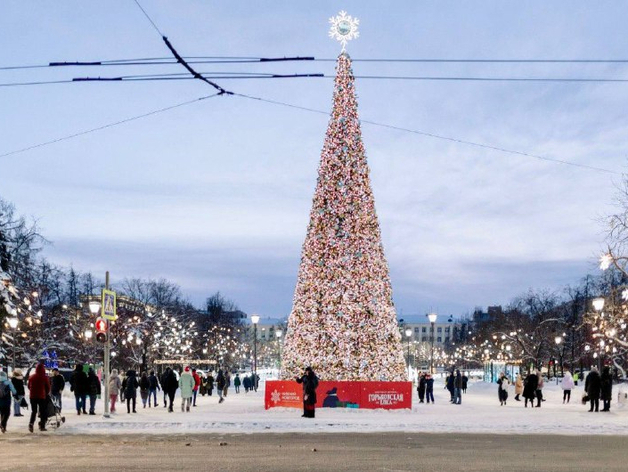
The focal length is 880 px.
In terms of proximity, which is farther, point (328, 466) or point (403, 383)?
point (403, 383)

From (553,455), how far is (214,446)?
6628mm

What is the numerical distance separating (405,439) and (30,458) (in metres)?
8.40

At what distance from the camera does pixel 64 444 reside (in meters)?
18.4

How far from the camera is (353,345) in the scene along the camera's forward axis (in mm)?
32875

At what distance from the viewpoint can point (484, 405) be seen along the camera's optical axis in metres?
40.2

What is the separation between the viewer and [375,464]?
14.4 meters

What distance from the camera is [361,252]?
108 ft

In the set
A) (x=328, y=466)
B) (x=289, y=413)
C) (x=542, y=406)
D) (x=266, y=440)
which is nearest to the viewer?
(x=328, y=466)

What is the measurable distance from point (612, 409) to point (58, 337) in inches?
1980

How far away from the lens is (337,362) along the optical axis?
32.9m

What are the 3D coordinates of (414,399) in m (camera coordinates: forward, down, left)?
(48.44, 9.00, -5.53)

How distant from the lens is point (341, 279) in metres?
32.9

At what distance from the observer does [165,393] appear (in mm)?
33875

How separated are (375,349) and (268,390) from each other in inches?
168

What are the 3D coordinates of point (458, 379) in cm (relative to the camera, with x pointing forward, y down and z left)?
(3997, 652, -656)

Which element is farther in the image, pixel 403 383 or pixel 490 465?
pixel 403 383

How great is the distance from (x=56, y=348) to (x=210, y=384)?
72.8 ft

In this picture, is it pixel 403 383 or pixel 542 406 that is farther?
pixel 542 406

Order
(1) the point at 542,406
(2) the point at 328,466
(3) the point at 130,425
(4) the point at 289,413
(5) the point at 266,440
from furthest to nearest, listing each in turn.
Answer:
(1) the point at 542,406, (4) the point at 289,413, (3) the point at 130,425, (5) the point at 266,440, (2) the point at 328,466

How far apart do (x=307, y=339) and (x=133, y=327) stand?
4663 centimetres

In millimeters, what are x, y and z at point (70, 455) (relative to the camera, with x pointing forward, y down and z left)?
(15938, 3975, 4410)

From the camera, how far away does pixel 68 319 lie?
236 ft
